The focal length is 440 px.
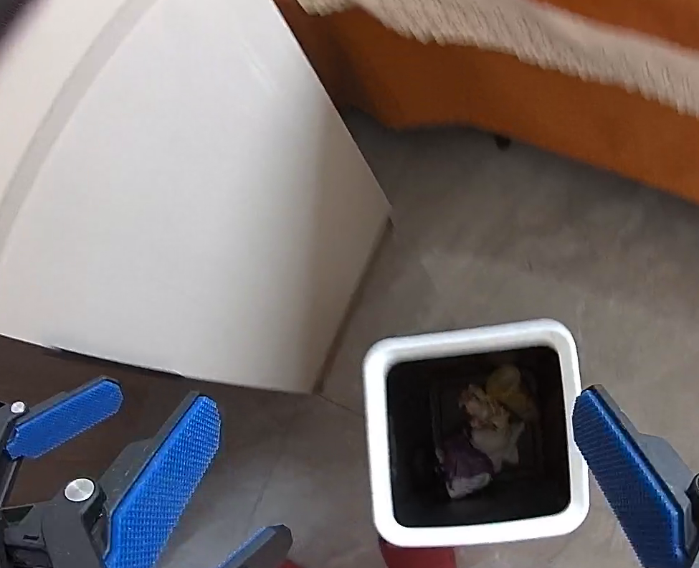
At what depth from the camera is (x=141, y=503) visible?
0.236 ft

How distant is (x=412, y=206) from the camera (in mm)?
800

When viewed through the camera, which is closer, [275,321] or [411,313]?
[275,321]

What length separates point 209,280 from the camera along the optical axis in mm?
391

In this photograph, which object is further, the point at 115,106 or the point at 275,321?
the point at 275,321

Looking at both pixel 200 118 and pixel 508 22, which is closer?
pixel 200 118

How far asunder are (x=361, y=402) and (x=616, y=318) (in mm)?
451

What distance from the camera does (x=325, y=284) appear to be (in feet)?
1.960

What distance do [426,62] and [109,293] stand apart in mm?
472

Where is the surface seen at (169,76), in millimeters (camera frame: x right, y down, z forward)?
(-133, -146, 272)

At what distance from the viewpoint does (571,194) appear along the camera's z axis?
27.74 inches

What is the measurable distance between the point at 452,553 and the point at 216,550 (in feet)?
1.507

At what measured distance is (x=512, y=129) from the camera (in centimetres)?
61.0

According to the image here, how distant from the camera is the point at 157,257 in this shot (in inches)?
12.85

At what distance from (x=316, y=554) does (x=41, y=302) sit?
2.121ft

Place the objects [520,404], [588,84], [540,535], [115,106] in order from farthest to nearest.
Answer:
[520,404] > [588,84] > [540,535] > [115,106]

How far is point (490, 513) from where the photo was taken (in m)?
0.400

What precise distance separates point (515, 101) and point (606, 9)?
227mm

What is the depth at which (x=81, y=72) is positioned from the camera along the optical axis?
21.1 centimetres

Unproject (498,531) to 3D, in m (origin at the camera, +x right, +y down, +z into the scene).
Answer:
(0.135, 0.237, 0.353)

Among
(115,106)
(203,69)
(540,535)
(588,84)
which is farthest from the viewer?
(588,84)

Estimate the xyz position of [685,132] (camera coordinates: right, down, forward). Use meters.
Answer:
(0.399, -0.184, 0.391)

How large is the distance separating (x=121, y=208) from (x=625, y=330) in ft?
2.313
